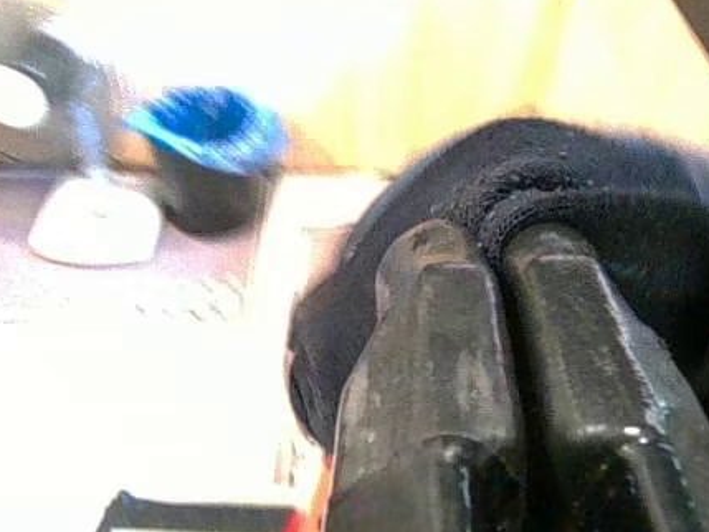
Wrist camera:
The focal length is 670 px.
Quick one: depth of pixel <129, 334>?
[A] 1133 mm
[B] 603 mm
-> A
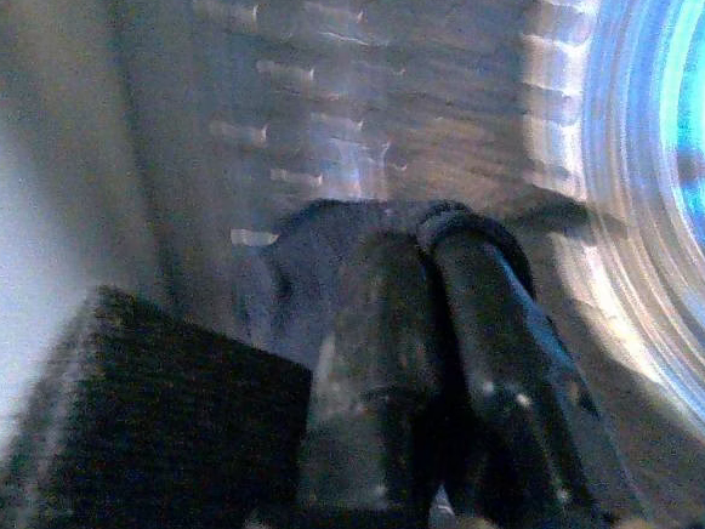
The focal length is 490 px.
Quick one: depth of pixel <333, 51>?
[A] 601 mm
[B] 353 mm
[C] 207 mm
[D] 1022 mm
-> B
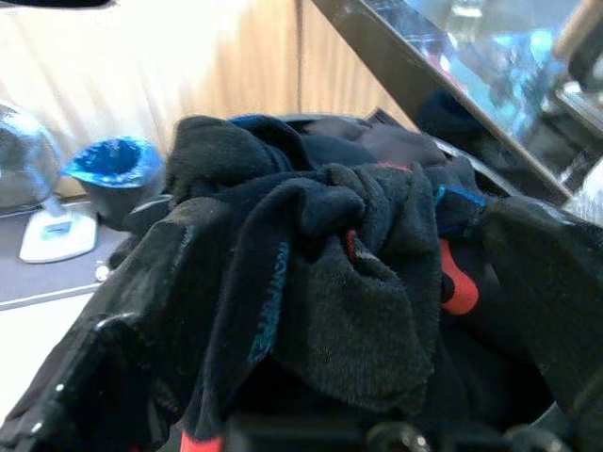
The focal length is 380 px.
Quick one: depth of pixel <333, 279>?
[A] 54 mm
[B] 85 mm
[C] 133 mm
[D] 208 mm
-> C
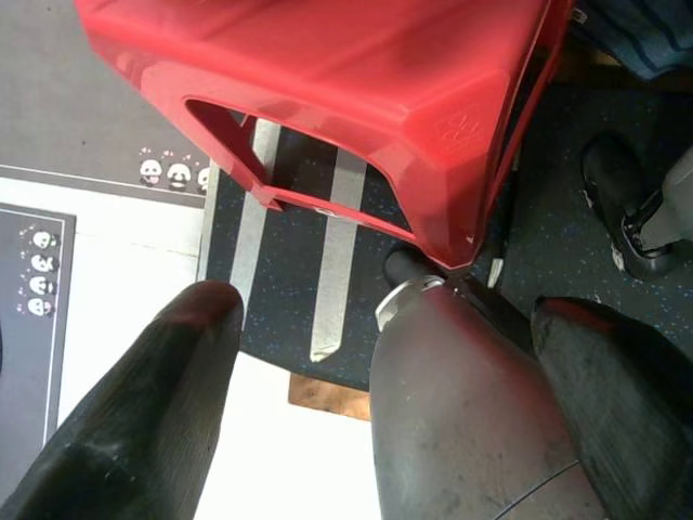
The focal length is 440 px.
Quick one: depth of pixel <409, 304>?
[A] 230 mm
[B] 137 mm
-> A
